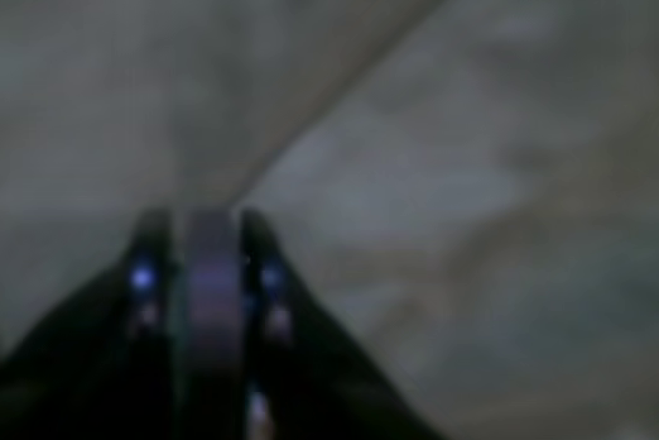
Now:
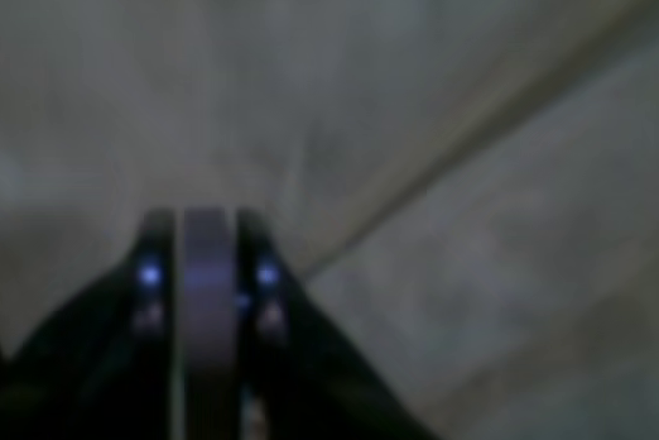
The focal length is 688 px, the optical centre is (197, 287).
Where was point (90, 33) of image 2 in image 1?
out of view
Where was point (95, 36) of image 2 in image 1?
out of view
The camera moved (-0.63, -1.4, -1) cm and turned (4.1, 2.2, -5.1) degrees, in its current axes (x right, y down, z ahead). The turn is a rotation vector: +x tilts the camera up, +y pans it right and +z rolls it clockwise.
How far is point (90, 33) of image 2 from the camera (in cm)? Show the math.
Match in image 1: out of view, so can't triangulate
Depth ~ 13.1 cm
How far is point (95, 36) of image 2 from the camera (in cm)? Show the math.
Match in image 1: out of view, so can't triangulate
Depth ~ 13.1 cm
